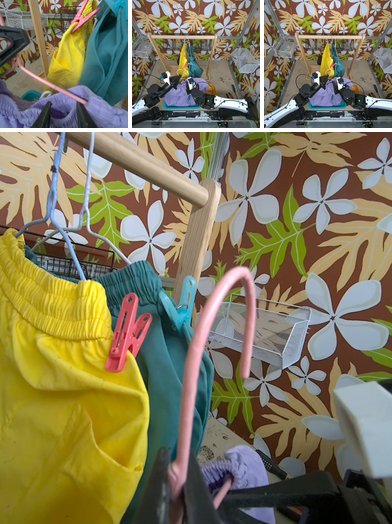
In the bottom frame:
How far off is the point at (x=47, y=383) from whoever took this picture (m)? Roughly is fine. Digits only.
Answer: 0.18
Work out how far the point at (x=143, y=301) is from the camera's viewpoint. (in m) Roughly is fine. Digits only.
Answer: 0.21
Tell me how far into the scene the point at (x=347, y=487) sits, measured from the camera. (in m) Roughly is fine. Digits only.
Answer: 0.16
